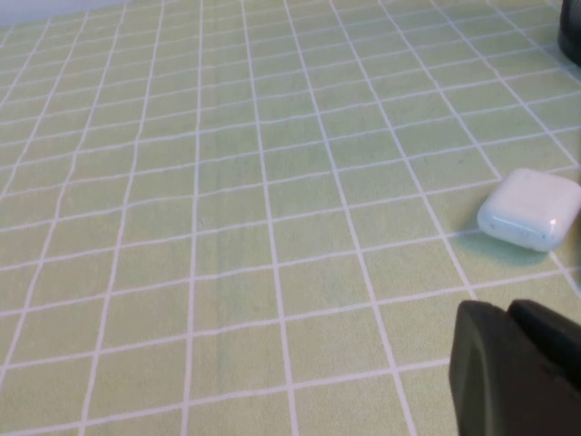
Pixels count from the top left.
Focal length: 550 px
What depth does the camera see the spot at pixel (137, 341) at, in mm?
285mm
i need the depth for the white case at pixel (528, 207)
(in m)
0.287m
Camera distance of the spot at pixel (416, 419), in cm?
23.2cm
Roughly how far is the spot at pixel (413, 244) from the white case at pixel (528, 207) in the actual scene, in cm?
6.2cm
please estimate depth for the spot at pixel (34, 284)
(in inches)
12.9in
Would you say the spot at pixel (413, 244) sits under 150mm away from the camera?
No
